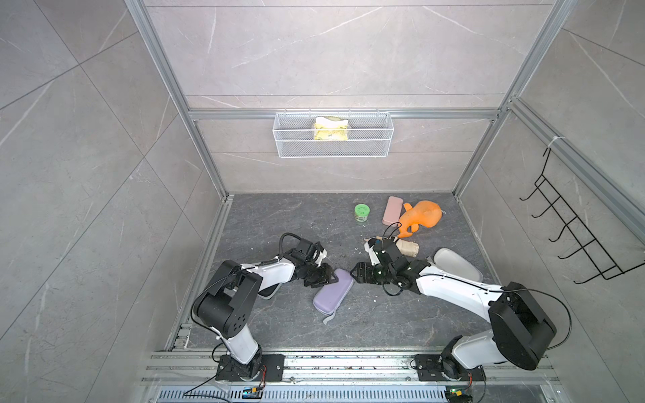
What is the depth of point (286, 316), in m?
0.854
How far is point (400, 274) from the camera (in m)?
0.644
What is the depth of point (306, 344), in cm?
80.1
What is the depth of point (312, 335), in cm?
81.8
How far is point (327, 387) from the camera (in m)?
0.722
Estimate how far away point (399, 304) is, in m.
0.886
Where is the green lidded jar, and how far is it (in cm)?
(362, 211), 110.2 cm
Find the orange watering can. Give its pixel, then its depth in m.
(428, 213), 1.056 m
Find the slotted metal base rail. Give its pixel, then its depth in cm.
(294, 379), 74.3 cm
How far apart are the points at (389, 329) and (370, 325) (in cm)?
6.5
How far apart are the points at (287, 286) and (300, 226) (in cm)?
28.2
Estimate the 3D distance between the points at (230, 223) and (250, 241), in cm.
15.2
